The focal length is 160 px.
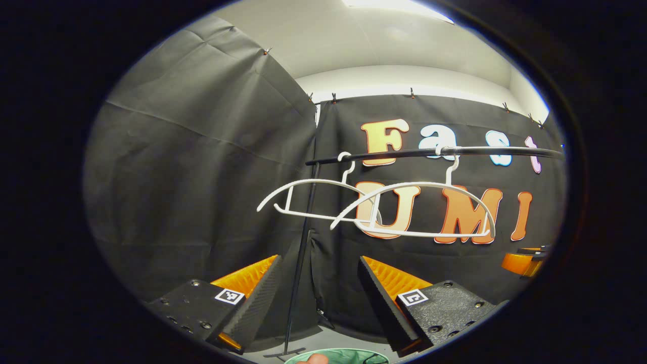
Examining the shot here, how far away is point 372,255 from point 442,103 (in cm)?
108.4

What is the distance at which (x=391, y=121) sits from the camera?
2.666 ft

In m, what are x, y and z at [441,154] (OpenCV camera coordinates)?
(0.232, -0.067, 0.250)

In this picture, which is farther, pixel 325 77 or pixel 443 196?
pixel 325 77

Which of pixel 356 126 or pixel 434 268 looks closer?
pixel 434 268

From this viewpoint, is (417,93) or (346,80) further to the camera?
(346,80)

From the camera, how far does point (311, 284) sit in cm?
75.2

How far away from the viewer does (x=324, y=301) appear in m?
0.749

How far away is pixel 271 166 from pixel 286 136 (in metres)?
0.206

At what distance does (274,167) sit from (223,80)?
512mm

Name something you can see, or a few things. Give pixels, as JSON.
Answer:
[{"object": "black rail", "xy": [506, 149]}]

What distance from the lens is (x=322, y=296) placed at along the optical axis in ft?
2.463

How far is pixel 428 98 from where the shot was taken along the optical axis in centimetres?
71.6

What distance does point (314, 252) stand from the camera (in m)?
0.789

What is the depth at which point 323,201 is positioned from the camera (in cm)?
91.5

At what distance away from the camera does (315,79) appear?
158.8 centimetres

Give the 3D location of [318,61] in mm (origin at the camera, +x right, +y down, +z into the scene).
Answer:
(-54, -1641, 1382)

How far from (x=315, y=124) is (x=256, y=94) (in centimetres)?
53.6
